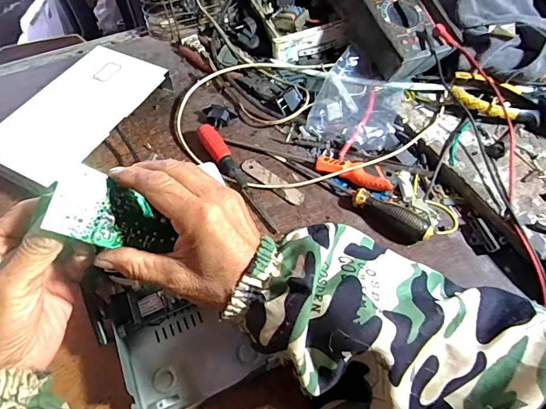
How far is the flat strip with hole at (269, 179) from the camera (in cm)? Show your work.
Edges: (243, 162), (302, 202)
Physical size across the view: about 8.6 cm
Size in the image = sqrt((302 - 243)^2 + (202 - 162)^2) = 71 px
Focal length: about 400 px
Distance = focal length * physical size / size in the image = 400 * 8.6 / 71 = 48.5 cm
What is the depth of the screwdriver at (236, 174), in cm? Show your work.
Edges: (200, 126), (277, 230)
Physical size across the view: about 15.3 cm
Size in the image = sqrt((277 - 200)^2 + (230 - 126)^2) = 129 px
Distance = focal length * physical size / size in the image = 400 * 15.3 / 129 = 47.4 cm
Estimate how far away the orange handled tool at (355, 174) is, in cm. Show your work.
Edges: (314, 164), (393, 185)
Physical size across the view: about 9.5 cm
Size in the image = sqrt((393 - 314)^2 + (185 - 164)^2) = 82 px
Distance = focal length * physical size / size in the image = 400 * 9.5 / 82 = 46.3 cm
